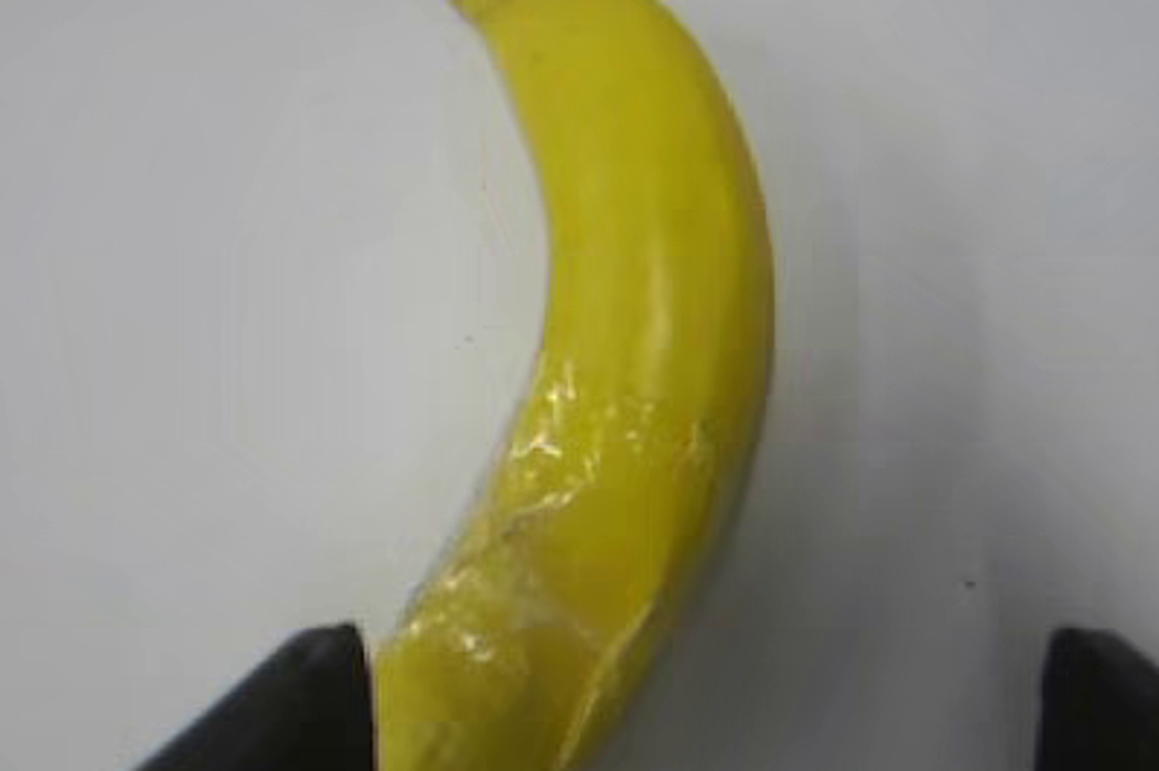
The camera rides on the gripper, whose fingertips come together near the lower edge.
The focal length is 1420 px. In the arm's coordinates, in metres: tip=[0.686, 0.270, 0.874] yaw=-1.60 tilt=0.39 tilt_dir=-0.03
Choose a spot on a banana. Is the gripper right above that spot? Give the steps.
Banana: at (598, 423)
Going straight down, the gripper lands at: (695, 575)
Offset right in the image ≈ -0.014 m
Offset up in the image ≈ 0.025 m
Image right, in the arm's axes = (cos(yaw), sin(yaw)) = (cos(-1.60), sin(-1.60)) = (-0.029, -1.000)
Image up, in the arm's axes = (-sin(yaw), cos(yaw)) = (1.000, -0.029)
Move = offset right · image right + offset up · image up = -0.014 · (-0.029, -1.000) + 0.025 · (1.000, -0.029) = (0.025, 0.013) m
New position = tip + move = (0.686, 0.270) + (0.025, 0.013) = (0.711, 0.283) m
Distance to move = √(0.025² + 0.013²) = 0.028 m
Lined up (within 0.02 m)? 0.028 ≥ 0.02, so no
